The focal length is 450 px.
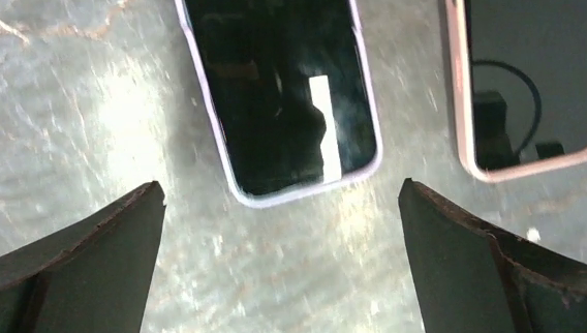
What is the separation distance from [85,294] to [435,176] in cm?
18.7

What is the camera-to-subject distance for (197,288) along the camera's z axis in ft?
0.77

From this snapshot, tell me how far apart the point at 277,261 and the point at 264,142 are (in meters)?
0.07

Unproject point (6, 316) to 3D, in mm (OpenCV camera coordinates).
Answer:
(-42, 22, 66)

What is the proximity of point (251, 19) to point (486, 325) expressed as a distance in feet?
0.49

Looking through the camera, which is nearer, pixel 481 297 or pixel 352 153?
pixel 481 297

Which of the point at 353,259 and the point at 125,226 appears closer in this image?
the point at 125,226

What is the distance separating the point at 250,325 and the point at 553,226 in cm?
17.8

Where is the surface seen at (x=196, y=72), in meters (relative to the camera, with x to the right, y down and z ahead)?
(-0.043, -0.041, 0.194)

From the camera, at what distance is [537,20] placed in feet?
0.68

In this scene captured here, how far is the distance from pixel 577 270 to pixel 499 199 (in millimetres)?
174

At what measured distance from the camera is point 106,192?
0.704 ft

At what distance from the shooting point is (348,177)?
0.711ft

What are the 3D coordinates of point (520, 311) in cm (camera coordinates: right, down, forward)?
(3.8, 2.4, 7.7)

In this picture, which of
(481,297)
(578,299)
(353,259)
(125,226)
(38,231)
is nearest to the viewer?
(578,299)

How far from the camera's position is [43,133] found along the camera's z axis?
7.98 inches

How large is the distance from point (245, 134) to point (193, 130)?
27 mm

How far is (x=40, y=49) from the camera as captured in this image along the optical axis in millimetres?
192

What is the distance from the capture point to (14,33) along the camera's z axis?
0.19 m

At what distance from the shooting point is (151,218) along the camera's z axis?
13.4 centimetres

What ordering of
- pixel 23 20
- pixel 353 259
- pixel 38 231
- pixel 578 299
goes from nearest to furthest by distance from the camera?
pixel 578 299 → pixel 23 20 → pixel 38 231 → pixel 353 259

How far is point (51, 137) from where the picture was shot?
20.4 cm

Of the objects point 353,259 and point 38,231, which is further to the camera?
point 353,259
